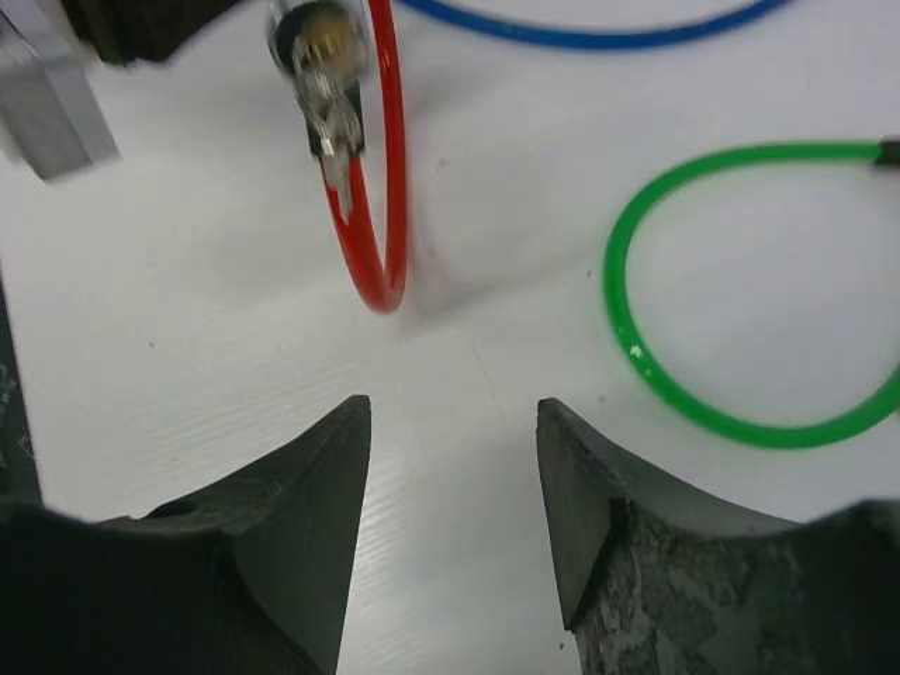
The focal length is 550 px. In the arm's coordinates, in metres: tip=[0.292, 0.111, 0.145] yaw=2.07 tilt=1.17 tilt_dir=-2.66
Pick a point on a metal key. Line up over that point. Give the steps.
Metal key: at (333, 134)
Going straight down, the gripper lands at: (445, 460)
Error right in the image ≈ -0.030 m
Error up in the image ≈ 0.066 m
Image right, in the arm's axes = (cos(yaw), sin(yaw)) = (cos(2.07), sin(2.07)) = (-0.479, 0.878)
Image up, in the arm's axes = (-sin(yaw), cos(yaw)) = (-0.878, -0.479)
Move = error right × image right + error up × image up = -0.030 × (-0.479, 0.878) + 0.066 × (-0.878, -0.479) = (-0.044, -0.058) m
New position = tip + move = (0.292, 0.111) + (-0.044, -0.058) = (0.248, 0.053) m
Distance to move = √((-0.044)² + (-0.058)²) = 0.073 m
Lined up to begin with (within 0.02 m)? 0.073 ≥ 0.02, so no
